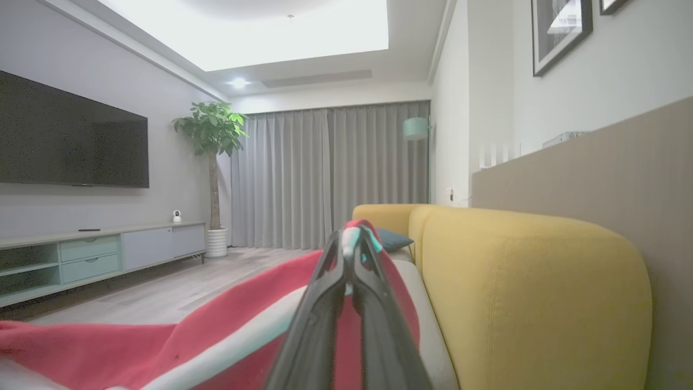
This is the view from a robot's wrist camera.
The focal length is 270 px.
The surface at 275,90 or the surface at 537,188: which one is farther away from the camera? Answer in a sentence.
The surface at 275,90 is deeper.

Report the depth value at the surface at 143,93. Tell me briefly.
Estimated at 2.66 meters.

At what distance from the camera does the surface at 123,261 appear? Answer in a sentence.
It's about 2.12 meters away.

